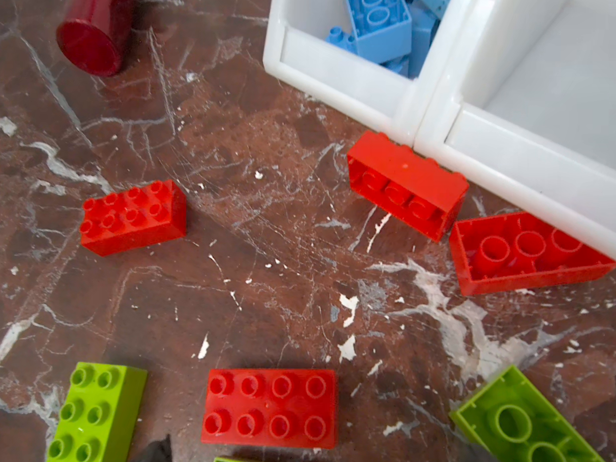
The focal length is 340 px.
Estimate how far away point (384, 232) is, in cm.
20.0
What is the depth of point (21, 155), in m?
0.291
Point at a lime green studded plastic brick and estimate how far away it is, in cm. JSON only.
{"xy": [88, 449], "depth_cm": 16.7}
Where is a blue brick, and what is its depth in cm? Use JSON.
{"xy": [377, 6], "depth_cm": 20.1}
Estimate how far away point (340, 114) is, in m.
0.239
